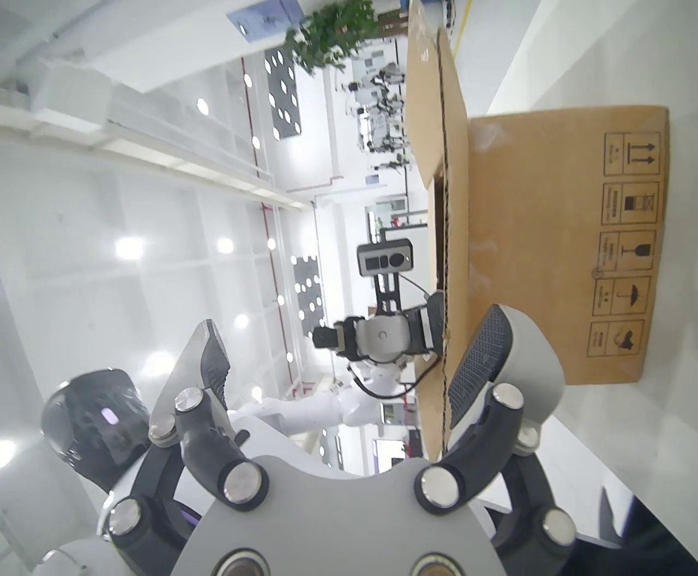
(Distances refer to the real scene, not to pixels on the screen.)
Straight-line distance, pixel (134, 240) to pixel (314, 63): 389 cm.
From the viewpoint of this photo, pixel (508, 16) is 150 cm away.
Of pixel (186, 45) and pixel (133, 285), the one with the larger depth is pixel (133, 285).
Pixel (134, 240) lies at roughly 435 cm from the camera.
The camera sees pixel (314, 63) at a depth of 290 cm.
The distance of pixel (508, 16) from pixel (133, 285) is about 552 cm.
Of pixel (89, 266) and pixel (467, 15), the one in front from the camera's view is pixel (467, 15).
